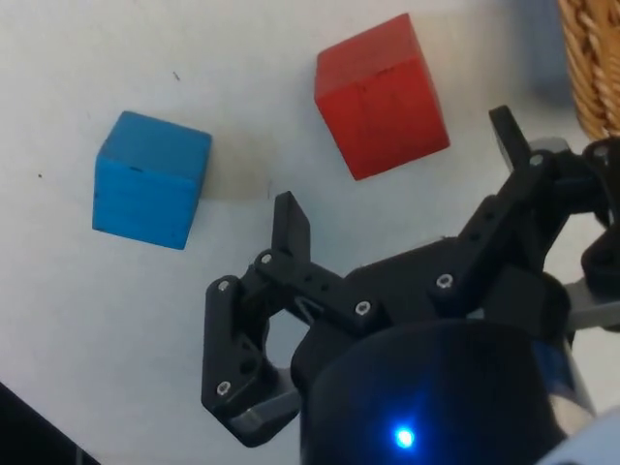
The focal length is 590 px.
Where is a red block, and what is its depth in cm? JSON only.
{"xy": [375, 97], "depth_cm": 25.7}
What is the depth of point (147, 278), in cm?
41.0
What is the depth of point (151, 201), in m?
0.303
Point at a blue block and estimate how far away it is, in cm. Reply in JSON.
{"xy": [151, 160], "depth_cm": 29.8}
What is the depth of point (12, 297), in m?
0.431
